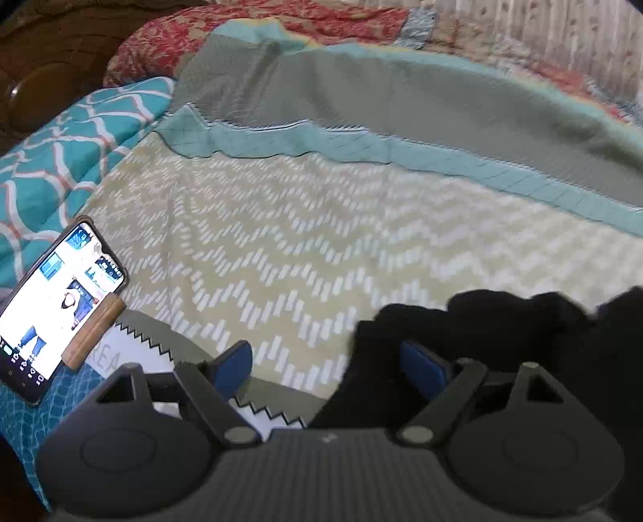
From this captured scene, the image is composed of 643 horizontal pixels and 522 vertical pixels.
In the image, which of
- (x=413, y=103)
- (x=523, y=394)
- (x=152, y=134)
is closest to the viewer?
(x=523, y=394)

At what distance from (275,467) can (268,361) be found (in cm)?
12.2

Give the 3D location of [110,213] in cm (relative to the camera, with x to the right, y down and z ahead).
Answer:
(-28.1, -8.2, 30.5)

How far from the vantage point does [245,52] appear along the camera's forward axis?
456mm

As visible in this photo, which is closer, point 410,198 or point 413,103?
point 410,198

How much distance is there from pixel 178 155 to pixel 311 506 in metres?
0.476

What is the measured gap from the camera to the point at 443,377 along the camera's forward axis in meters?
0.104

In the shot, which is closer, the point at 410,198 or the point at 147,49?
the point at 410,198

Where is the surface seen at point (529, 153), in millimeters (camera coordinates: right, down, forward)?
(326, -200, 378)

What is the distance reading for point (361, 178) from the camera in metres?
0.308

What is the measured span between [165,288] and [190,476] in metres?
0.200

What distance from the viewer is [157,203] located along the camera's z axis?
1.018 ft

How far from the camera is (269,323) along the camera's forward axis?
0.189 m

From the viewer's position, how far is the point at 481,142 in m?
0.388

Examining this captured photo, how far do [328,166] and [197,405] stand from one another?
30.8 centimetres

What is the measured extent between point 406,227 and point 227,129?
348 millimetres

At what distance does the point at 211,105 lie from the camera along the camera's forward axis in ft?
1.426

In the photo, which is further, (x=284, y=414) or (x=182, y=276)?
(x=182, y=276)

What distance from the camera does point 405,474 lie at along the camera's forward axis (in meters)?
0.047

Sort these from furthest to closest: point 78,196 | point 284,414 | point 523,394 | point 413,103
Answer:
point 413,103 > point 78,196 > point 284,414 > point 523,394

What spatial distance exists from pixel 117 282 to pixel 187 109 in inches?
13.64

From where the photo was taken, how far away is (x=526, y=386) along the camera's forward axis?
70mm

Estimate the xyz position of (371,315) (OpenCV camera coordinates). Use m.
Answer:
(0.027, 0.025, 0.189)
